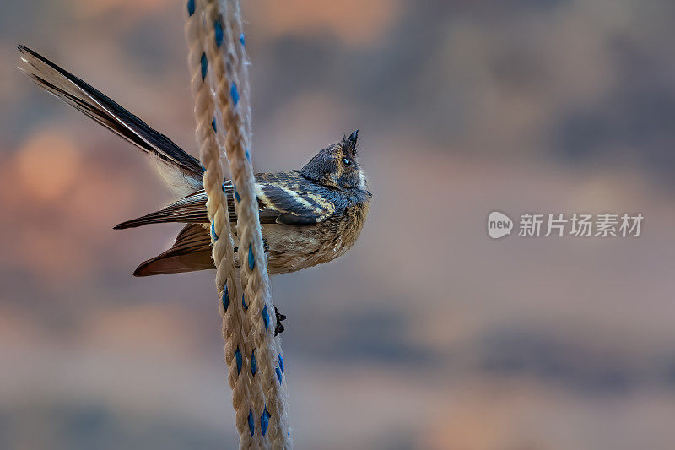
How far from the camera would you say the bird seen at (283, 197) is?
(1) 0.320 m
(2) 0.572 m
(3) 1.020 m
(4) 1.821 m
(1) 0.320 m
